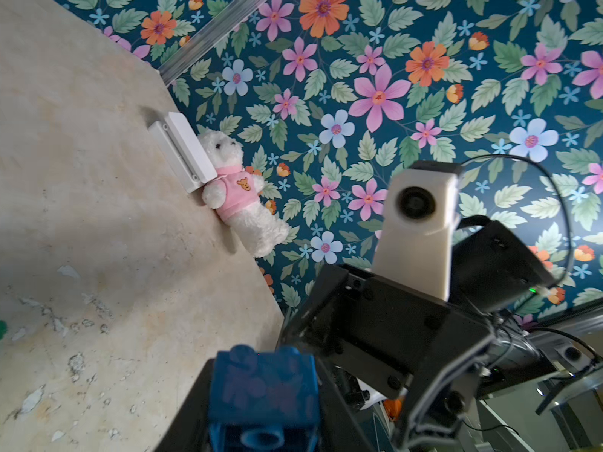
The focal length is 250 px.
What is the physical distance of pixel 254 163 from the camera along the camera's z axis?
731mm

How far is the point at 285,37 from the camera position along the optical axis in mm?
666

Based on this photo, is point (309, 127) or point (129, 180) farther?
point (309, 127)

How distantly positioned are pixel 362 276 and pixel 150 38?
717mm

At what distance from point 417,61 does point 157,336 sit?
0.76 meters

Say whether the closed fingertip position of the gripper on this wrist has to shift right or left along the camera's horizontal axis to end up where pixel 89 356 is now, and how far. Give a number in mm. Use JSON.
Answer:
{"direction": "left", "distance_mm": 180}

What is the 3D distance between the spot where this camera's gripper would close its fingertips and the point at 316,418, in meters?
0.03

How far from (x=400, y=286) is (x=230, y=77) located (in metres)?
0.73

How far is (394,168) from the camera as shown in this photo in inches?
27.69

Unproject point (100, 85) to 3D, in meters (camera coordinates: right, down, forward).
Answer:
(-0.345, -0.227, 0.388)

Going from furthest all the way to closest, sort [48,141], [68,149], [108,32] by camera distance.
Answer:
[108,32]
[68,149]
[48,141]

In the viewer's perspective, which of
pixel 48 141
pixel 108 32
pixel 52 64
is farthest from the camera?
pixel 108 32

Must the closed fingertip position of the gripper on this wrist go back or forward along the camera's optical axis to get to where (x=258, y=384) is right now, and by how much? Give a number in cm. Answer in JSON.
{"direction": "back", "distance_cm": 2.4}

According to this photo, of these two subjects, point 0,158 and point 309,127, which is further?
point 309,127

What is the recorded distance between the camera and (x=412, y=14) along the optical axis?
2.076 ft

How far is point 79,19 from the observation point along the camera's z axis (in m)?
0.41

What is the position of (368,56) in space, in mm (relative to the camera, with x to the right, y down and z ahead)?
(160, -394, 658)

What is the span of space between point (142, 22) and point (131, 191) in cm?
43.0

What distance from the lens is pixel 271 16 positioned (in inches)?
25.98

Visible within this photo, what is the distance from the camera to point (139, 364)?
24.7 cm

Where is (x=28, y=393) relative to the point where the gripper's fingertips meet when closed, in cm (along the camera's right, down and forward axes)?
(-18.5, 6.4, 6.1)

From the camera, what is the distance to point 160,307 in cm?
30.5

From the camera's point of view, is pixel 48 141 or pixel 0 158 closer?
pixel 0 158

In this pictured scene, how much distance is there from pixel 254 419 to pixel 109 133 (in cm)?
45.0

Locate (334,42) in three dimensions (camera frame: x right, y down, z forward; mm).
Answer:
(77, -434, 659)

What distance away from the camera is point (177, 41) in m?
0.62

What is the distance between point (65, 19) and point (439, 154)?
0.82 meters
